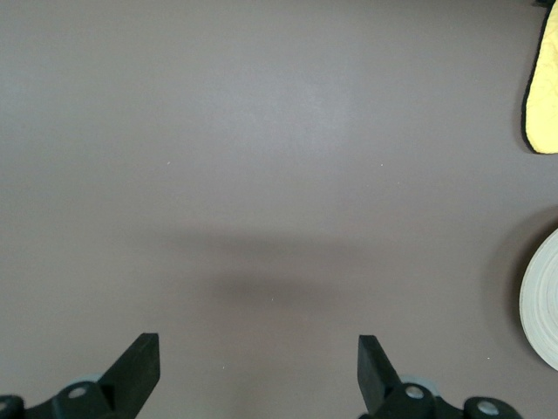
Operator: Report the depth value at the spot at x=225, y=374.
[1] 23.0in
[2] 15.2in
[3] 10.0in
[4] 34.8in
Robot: [1]
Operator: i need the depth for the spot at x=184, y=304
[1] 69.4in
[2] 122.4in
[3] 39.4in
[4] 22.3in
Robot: [4]
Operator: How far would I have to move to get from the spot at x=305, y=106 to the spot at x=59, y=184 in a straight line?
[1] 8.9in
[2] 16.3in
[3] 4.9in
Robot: [2]
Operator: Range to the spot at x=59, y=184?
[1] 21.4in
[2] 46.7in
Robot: [1]
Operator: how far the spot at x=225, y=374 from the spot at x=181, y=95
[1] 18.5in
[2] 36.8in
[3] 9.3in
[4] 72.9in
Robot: [1]
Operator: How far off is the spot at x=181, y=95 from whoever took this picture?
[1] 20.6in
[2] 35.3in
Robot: [1]
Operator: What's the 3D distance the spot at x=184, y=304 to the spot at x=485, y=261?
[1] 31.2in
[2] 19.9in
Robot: [2]
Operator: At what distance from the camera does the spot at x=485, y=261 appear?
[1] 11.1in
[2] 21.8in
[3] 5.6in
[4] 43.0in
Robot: [2]
